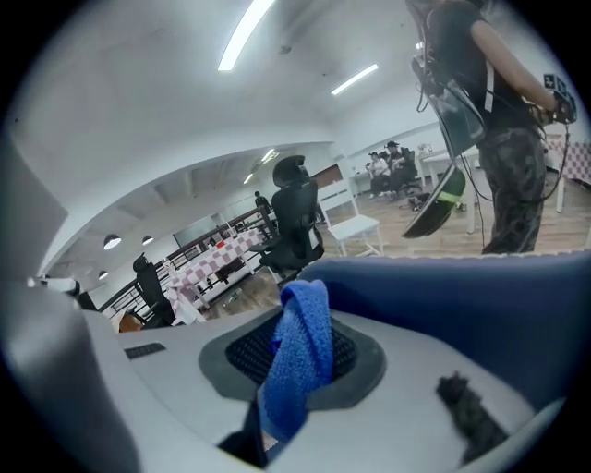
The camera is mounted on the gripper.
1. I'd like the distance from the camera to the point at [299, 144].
The distance from the camera to the point at [299, 144] is 132.1 inches.
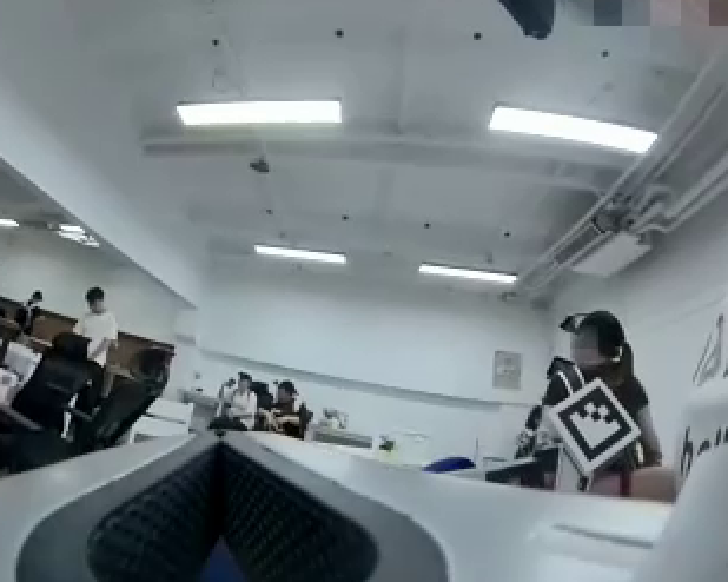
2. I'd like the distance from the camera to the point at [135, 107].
The distance from the camera to the point at [135, 107] is 116.9 inches.
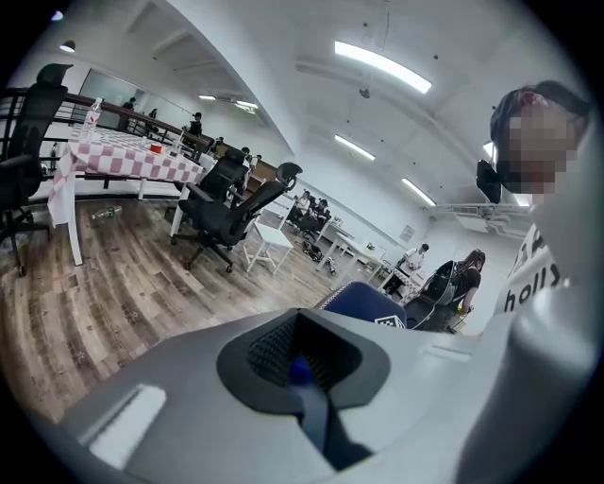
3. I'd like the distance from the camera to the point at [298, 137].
The distance from the camera to the point at [298, 137] is 162.8 inches.
